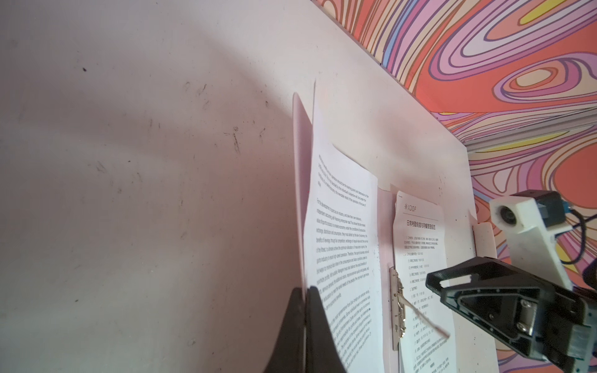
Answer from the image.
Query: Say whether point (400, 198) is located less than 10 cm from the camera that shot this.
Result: No
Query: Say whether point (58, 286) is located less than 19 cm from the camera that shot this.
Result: Yes
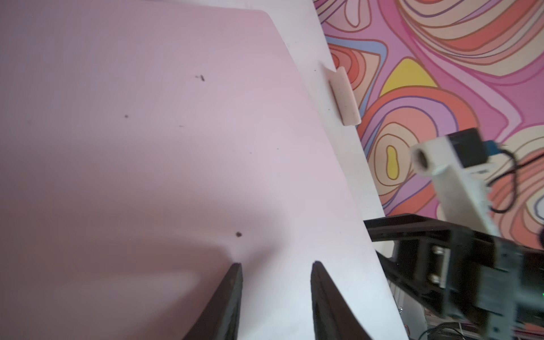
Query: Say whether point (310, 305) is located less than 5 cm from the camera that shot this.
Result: No
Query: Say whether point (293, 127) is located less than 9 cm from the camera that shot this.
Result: No
